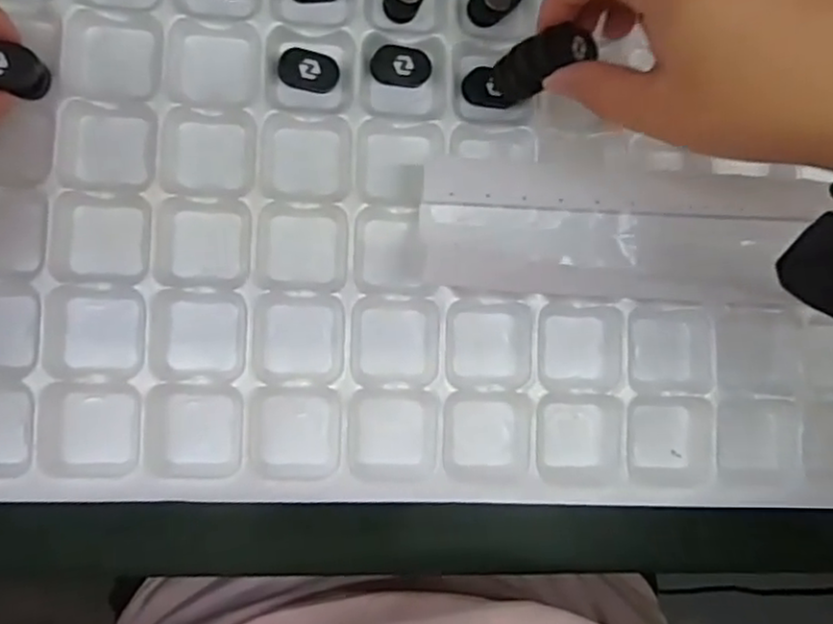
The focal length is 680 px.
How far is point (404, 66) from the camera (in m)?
0.329
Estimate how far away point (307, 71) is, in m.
0.323
